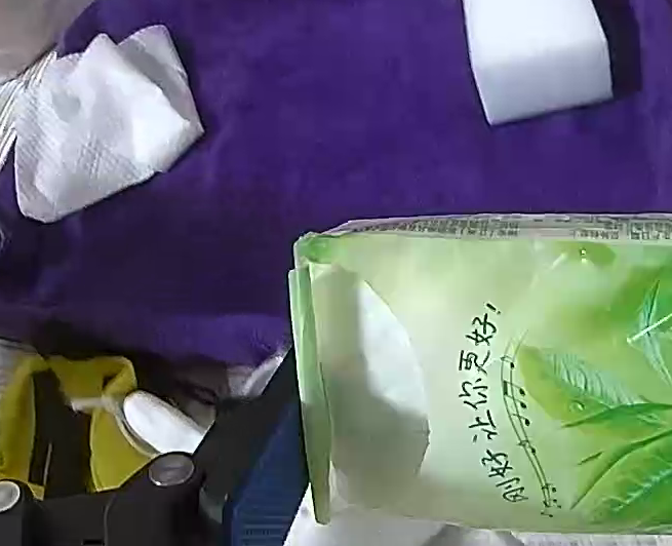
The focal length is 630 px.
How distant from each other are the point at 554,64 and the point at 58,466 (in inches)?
9.85

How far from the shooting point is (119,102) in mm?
306

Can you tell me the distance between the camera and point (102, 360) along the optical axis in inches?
9.29

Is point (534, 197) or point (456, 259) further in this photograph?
point (534, 197)

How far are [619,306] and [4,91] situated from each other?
489 millimetres

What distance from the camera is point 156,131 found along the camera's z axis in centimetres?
29.7

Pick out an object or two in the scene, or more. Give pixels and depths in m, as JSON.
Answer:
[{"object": "purple towel", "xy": [349, 120], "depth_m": 0.268}, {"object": "crumpled white tissue", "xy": [103, 120], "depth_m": 0.305}, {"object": "white sponge block", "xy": [528, 33], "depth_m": 0.209}, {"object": "light green tissue pack", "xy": [534, 378], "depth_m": 0.091}]

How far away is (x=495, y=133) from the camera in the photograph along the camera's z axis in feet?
0.767

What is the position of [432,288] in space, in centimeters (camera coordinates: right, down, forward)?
(1.5, 0.2, 9.8)

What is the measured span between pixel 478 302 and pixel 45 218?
10.52 inches

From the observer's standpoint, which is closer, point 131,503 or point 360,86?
point 131,503

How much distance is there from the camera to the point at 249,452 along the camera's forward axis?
91 mm

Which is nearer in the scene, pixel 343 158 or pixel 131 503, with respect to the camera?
pixel 131 503

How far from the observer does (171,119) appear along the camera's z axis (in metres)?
0.295

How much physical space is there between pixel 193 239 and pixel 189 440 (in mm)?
107

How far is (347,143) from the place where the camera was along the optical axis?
26.2 cm

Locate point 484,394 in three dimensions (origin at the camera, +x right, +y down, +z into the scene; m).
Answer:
(0.022, 0.019, 0.094)

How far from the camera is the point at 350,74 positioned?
0.281 m
